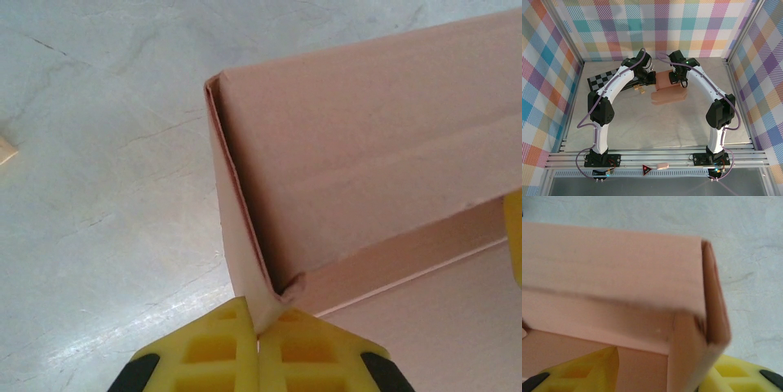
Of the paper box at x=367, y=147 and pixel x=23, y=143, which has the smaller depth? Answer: the paper box at x=367, y=147
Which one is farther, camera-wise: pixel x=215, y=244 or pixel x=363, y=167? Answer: pixel x=215, y=244
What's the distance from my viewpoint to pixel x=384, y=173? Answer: 2.9 inches
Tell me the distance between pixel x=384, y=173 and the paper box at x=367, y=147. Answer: 0.3 inches
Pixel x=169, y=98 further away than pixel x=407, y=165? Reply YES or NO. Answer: YES
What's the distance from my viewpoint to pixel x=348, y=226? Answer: 2.7 inches
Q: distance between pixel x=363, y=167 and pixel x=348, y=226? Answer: 0.6 inches
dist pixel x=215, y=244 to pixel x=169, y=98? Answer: 4.8 inches
